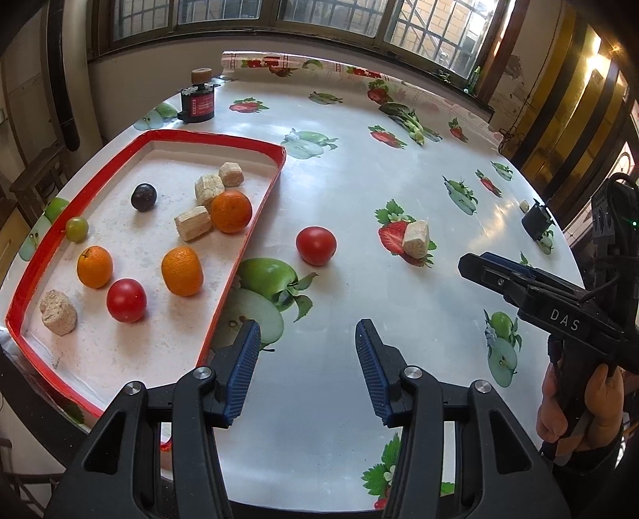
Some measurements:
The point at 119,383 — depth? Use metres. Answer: 0.120 m
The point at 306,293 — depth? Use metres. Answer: 0.197 m
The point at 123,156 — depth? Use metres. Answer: 0.222 m
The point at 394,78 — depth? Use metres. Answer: 0.469 m
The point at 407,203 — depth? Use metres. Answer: 0.294 m
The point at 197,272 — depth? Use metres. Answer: 0.159 m
